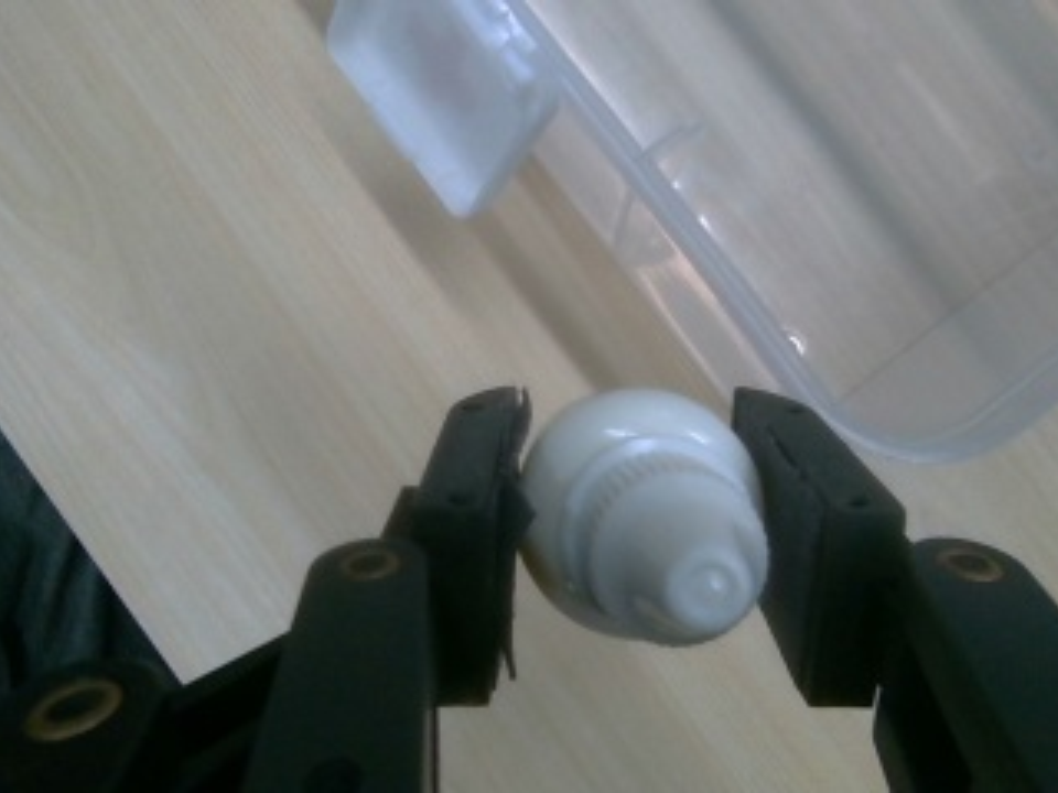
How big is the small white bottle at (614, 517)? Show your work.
Physical size ≈ 2.6 cm
Edge pixels: (537, 517), (758, 517)
Size in pixels = 758 - 537 = 221 px
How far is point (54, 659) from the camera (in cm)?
35.0
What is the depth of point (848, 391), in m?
0.263
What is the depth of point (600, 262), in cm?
26.2
